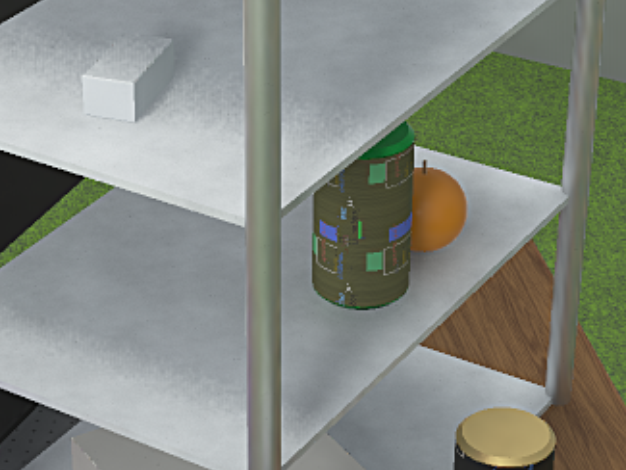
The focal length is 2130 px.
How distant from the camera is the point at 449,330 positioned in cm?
176.1

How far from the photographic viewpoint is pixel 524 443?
1418mm

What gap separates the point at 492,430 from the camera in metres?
1.43

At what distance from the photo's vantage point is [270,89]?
1.13 meters

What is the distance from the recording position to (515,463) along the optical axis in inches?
55.27

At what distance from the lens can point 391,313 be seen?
1.44 meters

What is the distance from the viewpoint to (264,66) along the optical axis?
1.12 m

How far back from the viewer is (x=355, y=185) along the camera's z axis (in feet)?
4.55

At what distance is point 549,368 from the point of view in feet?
5.44
